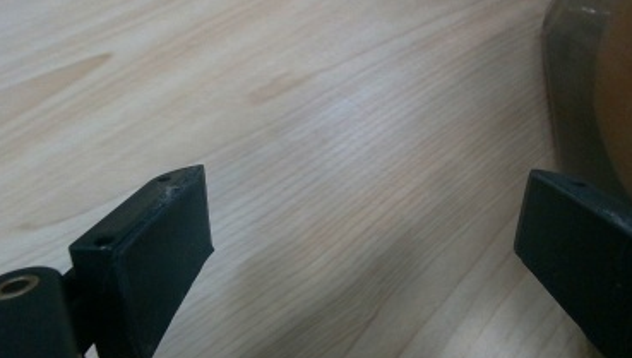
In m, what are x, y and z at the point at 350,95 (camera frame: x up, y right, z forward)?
(0.036, 0.015, 0.157)

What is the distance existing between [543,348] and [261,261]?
0.100 m

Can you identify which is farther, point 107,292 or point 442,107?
point 442,107

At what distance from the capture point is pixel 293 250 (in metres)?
0.130

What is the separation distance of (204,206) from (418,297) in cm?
7.8

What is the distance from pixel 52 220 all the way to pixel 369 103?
125 millimetres

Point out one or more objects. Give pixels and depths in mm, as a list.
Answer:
- wall [574,98]: 163 mm

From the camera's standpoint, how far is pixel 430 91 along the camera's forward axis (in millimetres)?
160

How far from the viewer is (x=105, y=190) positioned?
5.34 inches

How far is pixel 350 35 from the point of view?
170 millimetres

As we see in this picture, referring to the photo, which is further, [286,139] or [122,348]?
[286,139]

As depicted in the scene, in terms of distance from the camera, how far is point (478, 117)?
15.6cm

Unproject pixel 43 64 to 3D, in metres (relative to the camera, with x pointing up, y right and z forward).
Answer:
(0.047, -0.112, 0.155)

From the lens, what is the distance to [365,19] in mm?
174

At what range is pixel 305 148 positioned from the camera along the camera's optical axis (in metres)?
0.146

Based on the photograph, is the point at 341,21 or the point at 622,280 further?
the point at 341,21

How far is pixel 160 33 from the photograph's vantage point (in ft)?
0.540
